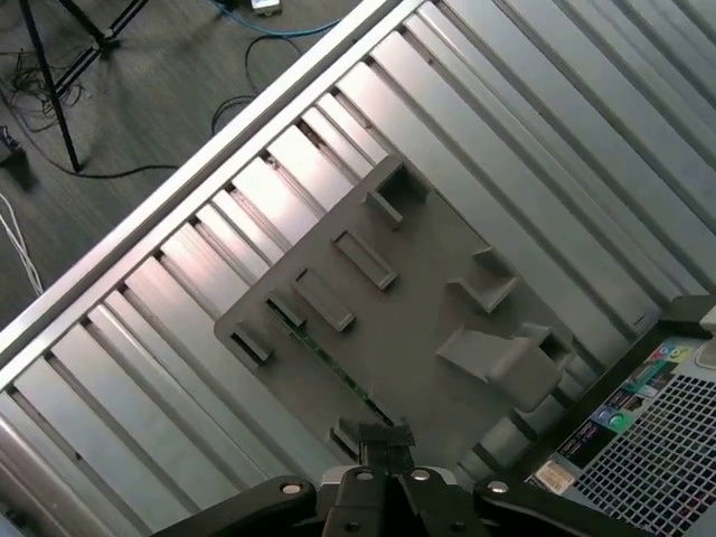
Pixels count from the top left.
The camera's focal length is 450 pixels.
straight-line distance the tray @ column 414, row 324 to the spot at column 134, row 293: 0.230 m
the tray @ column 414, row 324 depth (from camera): 0.356 m
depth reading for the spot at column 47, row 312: 0.353 m
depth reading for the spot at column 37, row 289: 1.156 m
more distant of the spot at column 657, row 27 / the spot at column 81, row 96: the spot at column 81, row 96
